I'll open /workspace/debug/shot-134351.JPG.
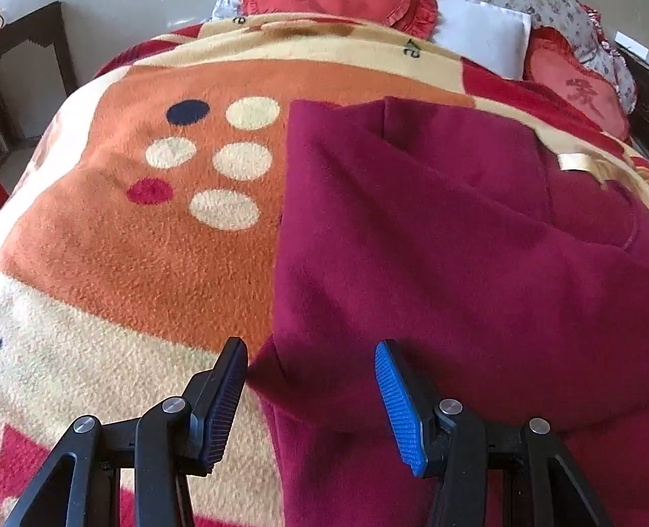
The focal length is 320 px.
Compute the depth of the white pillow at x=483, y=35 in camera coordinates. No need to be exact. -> 19 in
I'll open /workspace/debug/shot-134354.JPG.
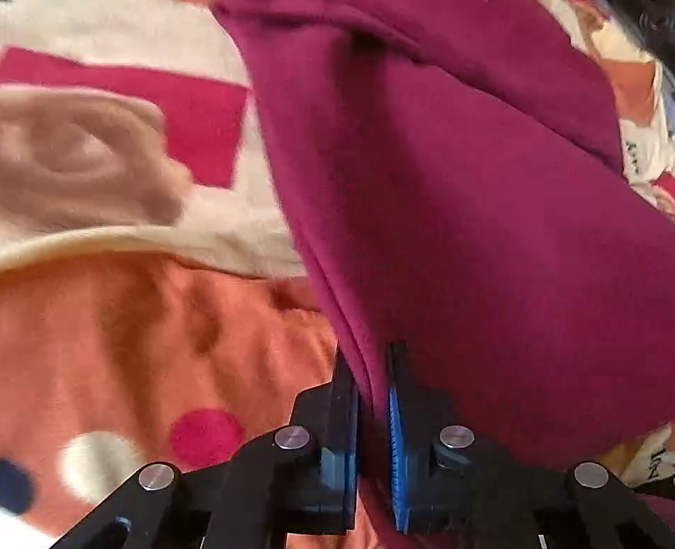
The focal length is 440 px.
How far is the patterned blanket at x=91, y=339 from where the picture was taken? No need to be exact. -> 6 in
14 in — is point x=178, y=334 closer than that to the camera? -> Yes
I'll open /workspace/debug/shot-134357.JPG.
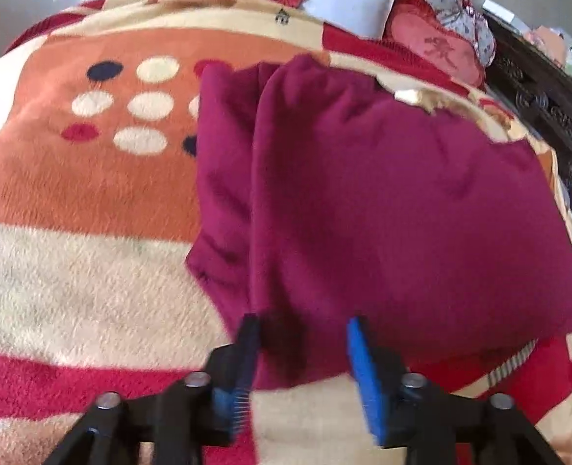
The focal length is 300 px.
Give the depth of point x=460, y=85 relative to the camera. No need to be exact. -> 17 in
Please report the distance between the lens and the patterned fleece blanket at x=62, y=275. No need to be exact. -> 5 in
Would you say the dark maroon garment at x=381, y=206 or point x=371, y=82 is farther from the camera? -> Point x=371, y=82
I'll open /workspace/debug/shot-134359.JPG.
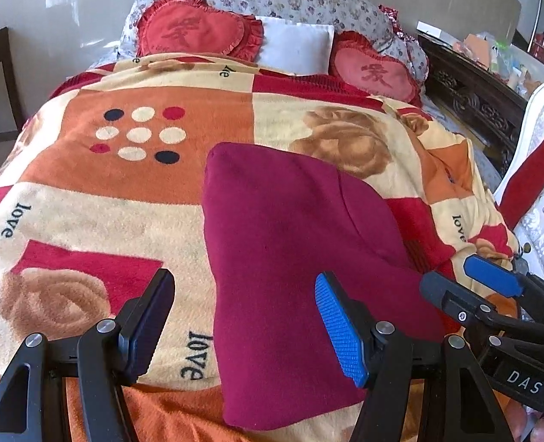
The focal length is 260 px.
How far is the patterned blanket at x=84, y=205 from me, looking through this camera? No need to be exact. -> 10 in
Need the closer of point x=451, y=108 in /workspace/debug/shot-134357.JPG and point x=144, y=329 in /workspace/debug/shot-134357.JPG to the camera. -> Point x=144, y=329 in /workspace/debug/shot-134357.JPG
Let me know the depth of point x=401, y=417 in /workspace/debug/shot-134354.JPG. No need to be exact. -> 4 in
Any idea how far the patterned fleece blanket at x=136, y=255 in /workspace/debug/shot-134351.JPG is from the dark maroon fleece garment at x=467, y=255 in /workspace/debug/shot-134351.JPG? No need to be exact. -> 7 in
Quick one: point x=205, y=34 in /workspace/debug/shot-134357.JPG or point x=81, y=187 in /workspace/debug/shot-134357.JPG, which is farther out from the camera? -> Point x=205, y=34 in /workspace/debug/shot-134357.JPG
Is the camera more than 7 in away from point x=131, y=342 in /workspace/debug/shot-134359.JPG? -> No
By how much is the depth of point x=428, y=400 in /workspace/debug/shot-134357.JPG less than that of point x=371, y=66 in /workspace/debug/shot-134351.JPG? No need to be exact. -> 6 in
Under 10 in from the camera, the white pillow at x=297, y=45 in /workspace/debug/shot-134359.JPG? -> No
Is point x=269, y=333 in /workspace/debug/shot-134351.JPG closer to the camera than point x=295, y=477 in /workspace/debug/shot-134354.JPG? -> No
